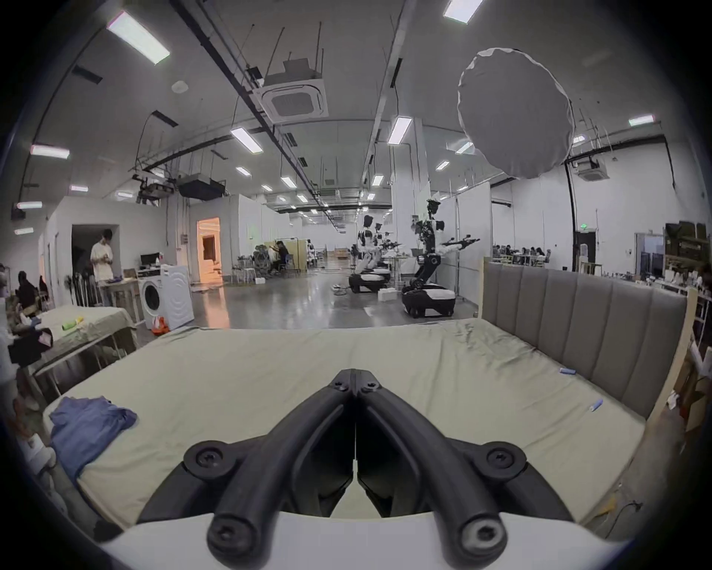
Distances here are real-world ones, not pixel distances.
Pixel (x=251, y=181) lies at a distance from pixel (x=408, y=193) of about 6.41 m.
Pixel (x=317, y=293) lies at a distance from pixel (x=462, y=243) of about 3.00 m.
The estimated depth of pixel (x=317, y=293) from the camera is 4.38 m.
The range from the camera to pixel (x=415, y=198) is 5.95 m.
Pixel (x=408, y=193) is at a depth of 5.92 m.
